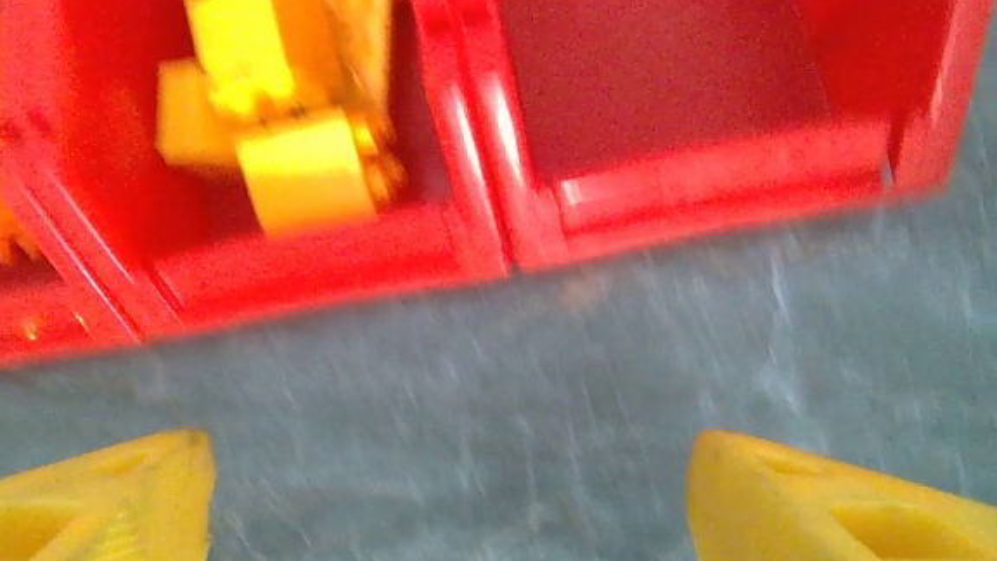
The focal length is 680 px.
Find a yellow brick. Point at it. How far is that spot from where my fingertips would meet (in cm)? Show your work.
Where the fingertips would meet: at (452, 463), depth: about 9.3 cm
Yellow brick: at (263, 42), depth: about 20.5 cm
Ahead = object depth - fingertip depth = 20.5 - 9.3 = 11.2 cm
Right of the fingertips: about -5.7 cm
Down from the fingertips: about -8.6 cm
Distance = sqrt(ahead^2 + right^2 + down^2) = sqrt(11.2^2 + (-5.7)^2 + (-8.6)^2) = 15.2 cm
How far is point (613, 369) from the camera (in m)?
0.22
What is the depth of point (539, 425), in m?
0.22
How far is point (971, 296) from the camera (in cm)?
20.4
